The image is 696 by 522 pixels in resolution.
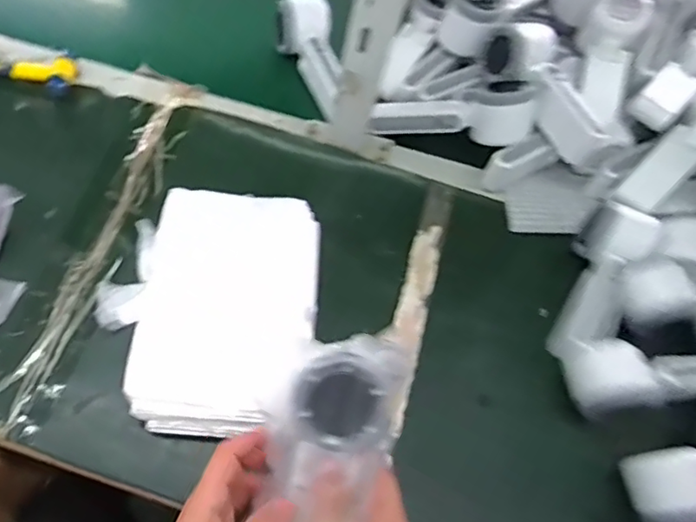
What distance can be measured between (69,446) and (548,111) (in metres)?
0.576

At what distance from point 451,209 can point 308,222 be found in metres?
0.168

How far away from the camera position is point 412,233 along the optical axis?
2.009 feet

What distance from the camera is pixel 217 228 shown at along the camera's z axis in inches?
20.82

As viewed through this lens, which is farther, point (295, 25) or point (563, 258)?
point (295, 25)

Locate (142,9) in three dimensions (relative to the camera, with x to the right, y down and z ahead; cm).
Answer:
(-83.0, -99.0, 226.5)

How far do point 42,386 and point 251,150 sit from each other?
0.321 metres

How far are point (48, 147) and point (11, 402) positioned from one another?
292 millimetres

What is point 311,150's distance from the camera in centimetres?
63.4

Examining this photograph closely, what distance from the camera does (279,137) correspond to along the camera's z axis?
63.7 cm

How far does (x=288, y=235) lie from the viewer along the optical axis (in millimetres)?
548

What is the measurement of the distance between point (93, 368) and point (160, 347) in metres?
0.077

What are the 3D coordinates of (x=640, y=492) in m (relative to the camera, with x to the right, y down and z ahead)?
(0.233, 0.191, 0.493)

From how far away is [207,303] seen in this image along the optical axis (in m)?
0.491

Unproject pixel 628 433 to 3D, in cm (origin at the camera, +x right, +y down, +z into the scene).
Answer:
(24.5, 15.9, 54.7)

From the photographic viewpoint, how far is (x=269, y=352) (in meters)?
0.476

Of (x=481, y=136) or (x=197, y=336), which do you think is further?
(x=481, y=136)

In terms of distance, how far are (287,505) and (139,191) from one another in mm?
378

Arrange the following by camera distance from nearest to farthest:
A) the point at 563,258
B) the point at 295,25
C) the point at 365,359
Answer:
1. the point at 365,359
2. the point at 563,258
3. the point at 295,25

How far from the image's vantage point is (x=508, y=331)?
1.930 feet

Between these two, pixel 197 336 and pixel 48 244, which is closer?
pixel 197 336

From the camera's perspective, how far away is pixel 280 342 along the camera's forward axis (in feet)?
1.587

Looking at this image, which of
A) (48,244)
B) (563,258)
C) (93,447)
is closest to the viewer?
(93,447)
